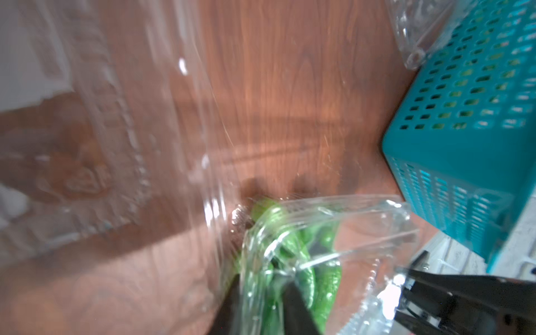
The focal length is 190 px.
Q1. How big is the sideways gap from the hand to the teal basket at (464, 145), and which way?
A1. right 15.4 centimetres

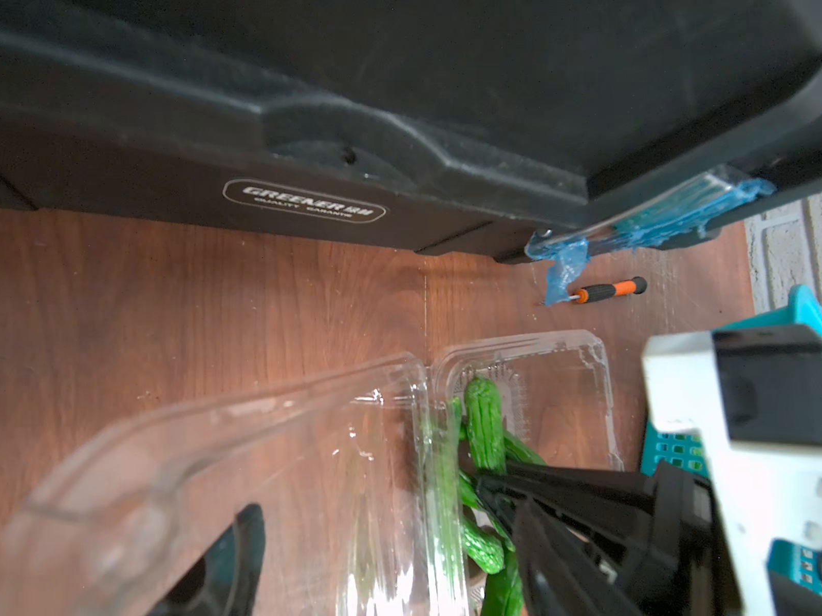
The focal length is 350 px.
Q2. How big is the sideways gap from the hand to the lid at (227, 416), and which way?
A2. left 7.7 centimetres

